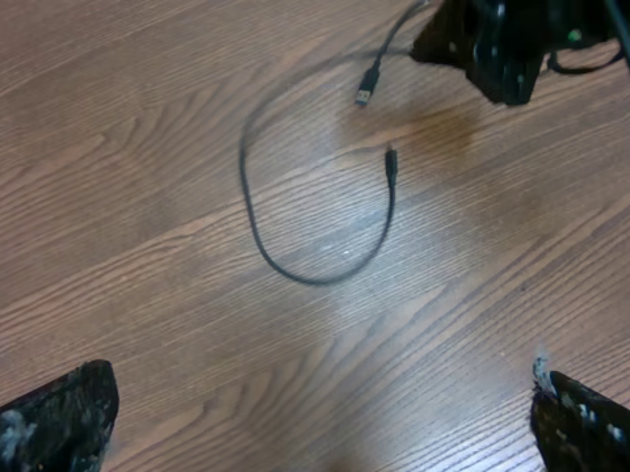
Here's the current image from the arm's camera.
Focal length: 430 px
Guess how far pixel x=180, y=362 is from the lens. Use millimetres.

Somewhere near 402 millimetres.

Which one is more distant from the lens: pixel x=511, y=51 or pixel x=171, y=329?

Pixel x=171, y=329 is farther.

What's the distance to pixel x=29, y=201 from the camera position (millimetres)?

Roughly 429 millimetres.

